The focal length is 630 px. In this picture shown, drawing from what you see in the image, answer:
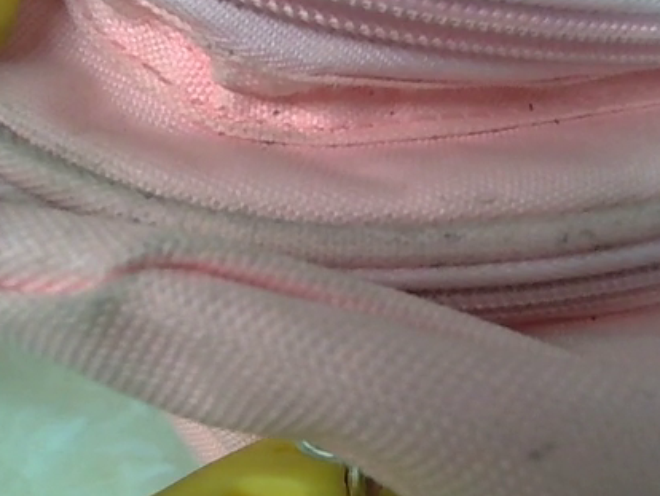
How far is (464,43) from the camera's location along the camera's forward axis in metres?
0.074

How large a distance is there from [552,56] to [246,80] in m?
0.039

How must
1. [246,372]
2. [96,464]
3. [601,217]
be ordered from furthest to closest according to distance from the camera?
[96,464], [601,217], [246,372]

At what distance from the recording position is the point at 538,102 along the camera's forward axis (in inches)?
3.35

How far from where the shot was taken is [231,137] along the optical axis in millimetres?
79

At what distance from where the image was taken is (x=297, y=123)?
79 mm

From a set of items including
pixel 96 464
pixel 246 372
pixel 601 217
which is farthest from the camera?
pixel 96 464

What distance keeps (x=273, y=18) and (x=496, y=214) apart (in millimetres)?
35

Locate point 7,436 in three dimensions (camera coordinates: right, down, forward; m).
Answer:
(-0.093, 0.054, 0.188)

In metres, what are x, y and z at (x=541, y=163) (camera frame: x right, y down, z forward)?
(0.027, -0.011, 0.079)

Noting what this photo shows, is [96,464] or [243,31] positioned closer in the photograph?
[243,31]

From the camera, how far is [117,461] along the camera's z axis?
180mm

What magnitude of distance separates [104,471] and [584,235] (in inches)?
6.00

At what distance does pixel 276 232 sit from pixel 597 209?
0.040 meters

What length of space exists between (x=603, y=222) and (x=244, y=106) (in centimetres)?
4.7

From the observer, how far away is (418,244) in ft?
0.236

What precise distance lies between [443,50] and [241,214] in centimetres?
3.1

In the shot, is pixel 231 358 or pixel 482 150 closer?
pixel 231 358

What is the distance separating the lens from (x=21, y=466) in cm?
18.2

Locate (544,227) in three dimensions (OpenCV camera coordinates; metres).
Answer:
(0.026, -0.003, 0.075)

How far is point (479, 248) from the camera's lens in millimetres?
73

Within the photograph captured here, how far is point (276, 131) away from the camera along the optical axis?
0.259ft
